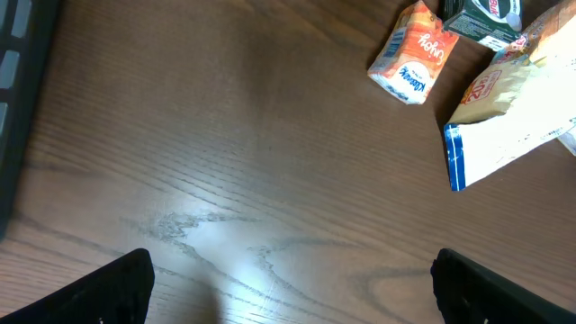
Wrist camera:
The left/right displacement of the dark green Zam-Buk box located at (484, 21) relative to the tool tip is six inches right.
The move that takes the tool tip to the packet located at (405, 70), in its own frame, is four inches right, one inch up and seven inches forward.
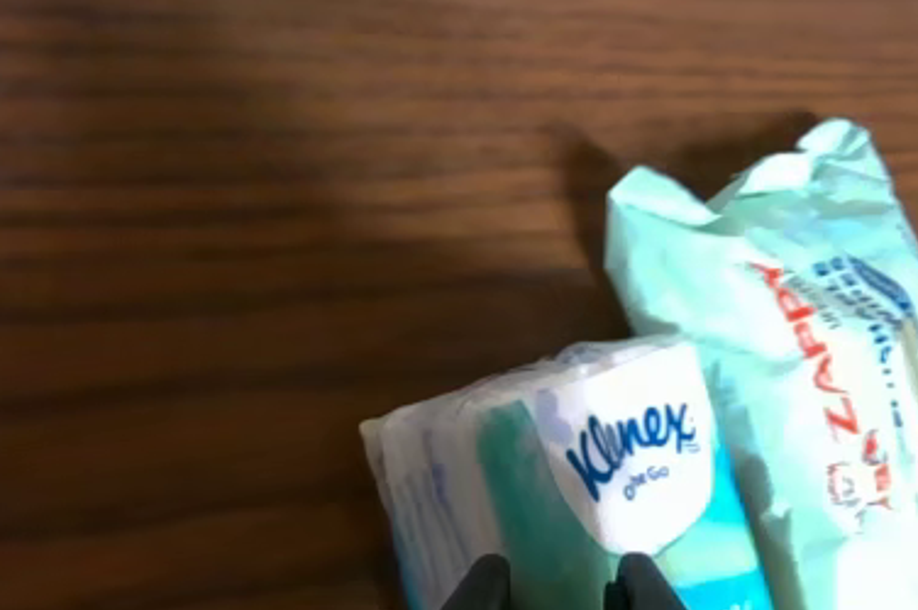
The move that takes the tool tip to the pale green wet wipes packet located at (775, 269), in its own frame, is one inch right, one inch up and two inches forward.
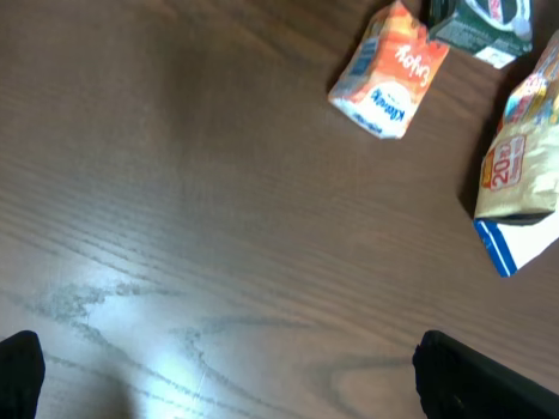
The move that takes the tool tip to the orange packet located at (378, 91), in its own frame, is four inches right, one inch up and seven inches forward.
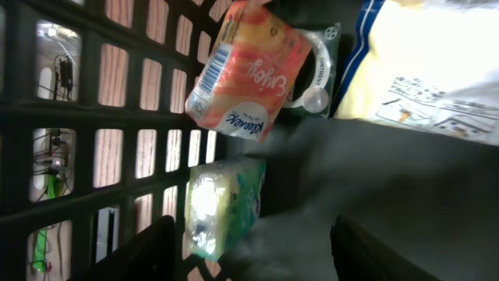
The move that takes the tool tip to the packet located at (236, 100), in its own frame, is zero inches left, one inch up and three inches forward.
